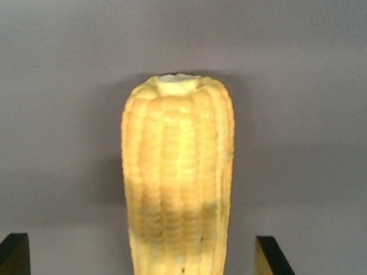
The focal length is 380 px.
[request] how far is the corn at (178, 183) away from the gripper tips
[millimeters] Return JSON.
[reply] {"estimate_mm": 31}
